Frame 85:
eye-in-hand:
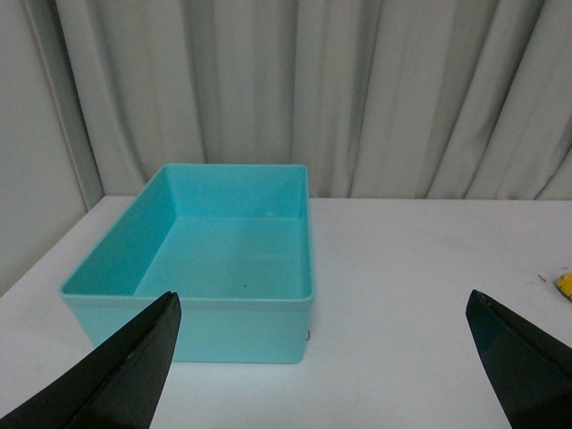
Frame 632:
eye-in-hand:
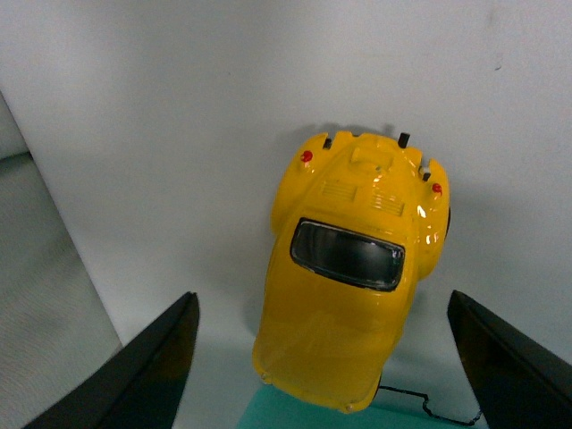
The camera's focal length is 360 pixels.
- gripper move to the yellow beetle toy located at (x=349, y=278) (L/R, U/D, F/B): Right: 0.2in, up: 0.6in and back: 0.5in
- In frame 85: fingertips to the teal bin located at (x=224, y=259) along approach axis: 13.6in
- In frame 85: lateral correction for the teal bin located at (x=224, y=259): Left
